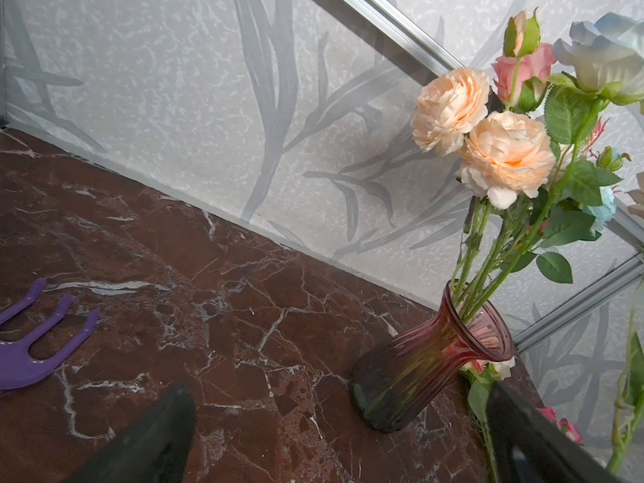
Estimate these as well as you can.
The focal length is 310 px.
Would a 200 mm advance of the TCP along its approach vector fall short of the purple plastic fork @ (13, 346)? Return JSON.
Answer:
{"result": false}
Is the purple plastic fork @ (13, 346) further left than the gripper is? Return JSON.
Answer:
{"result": true}
